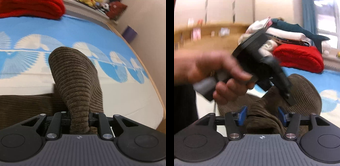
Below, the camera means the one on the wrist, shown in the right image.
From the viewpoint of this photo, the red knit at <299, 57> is 88.9 cm away.
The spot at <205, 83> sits 15.0 cm from the camera.
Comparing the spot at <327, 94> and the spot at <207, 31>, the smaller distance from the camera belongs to the spot at <327, 94>.
